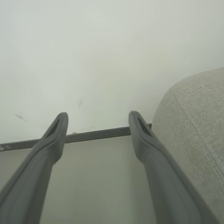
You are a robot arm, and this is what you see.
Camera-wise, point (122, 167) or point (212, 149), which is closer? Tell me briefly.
Point (212, 149) is nearer.
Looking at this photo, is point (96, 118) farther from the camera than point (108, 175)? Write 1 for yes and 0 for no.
1
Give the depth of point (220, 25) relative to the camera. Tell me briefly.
Looks like 415 millimetres.
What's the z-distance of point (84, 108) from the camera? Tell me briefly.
Roughly 562 millimetres.
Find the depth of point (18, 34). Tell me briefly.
Close to 401 millimetres.
